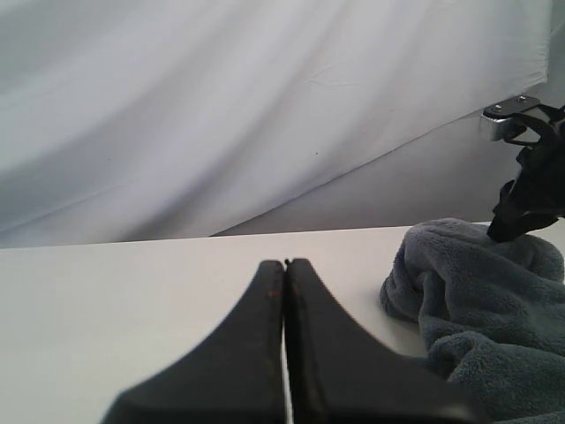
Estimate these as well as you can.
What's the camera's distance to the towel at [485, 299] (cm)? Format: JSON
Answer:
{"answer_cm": 30.7}
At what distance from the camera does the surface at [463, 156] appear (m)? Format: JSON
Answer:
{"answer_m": 0.784}
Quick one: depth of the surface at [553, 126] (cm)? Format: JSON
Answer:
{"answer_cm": 29.9}
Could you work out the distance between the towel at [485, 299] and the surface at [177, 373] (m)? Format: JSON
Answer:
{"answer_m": 0.294}
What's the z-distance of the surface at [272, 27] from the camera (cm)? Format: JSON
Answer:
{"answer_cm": 61.9}
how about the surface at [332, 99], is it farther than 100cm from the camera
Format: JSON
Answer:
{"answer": false}
